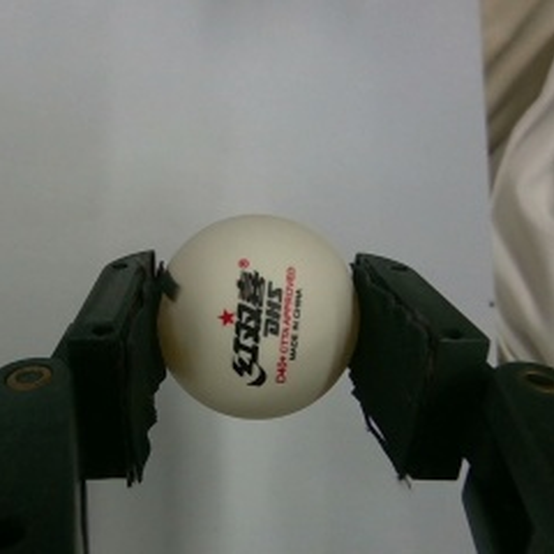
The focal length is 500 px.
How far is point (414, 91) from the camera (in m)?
0.202
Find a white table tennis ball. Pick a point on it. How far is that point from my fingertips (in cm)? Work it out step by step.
Where the fingertips would meet: pixel (250, 310), depth ≈ 11.4 cm
White table tennis ball: pixel (257, 322), depth ≈ 7.8 cm
Ahead = object depth - fingertip depth = 7.8 - 11.4 = -3.6 cm
Right of the fingertips ≈ -0.2 cm
Down from the fingertips ≈ -0.1 cm
Total distance = sqrt(ahead^2 + right^2 + down^2) = sqrt((-3.6)^2 + (-0.2)^2 + (-0.1)^2) = 3.6 cm
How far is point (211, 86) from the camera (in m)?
0.199
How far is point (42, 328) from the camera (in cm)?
18.9
